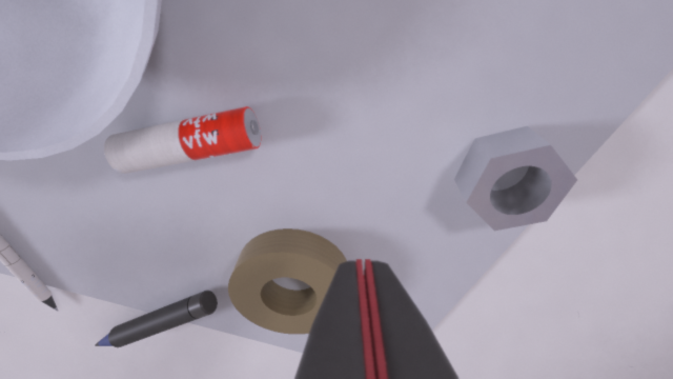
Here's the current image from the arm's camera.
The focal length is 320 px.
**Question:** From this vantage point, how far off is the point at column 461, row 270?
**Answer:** 19.1 cm.

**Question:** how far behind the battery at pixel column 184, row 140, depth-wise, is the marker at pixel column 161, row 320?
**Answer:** 7.3 cm.

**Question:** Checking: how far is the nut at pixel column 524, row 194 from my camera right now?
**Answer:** 15.0 cm.

